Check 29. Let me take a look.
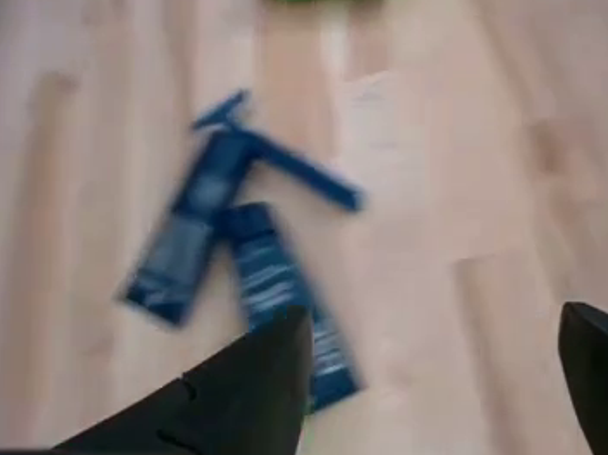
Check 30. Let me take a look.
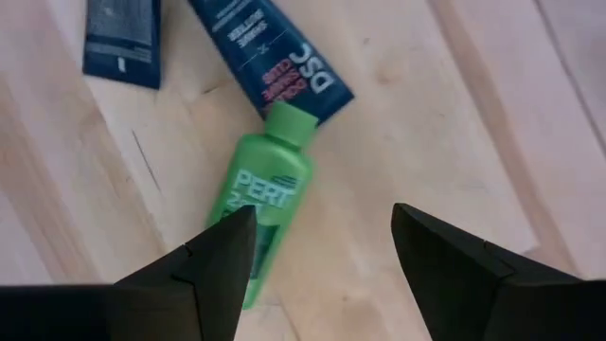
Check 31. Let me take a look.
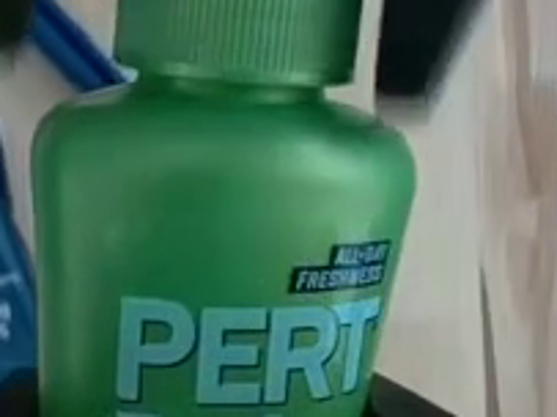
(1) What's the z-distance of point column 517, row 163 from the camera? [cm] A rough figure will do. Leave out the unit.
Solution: 25
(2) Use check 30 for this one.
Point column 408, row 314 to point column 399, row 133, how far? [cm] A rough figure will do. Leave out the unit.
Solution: 9
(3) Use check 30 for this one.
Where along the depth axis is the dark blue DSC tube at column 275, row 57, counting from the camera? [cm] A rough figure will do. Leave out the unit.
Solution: 15
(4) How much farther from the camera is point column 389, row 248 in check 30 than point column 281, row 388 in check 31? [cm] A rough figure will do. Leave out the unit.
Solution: 8
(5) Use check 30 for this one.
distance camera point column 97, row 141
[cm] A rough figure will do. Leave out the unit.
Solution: 17
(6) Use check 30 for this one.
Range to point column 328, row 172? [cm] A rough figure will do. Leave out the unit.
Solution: 16
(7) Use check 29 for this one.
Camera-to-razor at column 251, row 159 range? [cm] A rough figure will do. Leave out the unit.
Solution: 32
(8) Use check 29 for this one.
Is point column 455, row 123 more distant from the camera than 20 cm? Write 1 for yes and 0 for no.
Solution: 1
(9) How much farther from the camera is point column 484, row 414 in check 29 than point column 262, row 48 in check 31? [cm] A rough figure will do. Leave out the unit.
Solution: 14
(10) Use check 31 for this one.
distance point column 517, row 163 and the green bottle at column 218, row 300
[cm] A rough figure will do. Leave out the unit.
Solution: 18
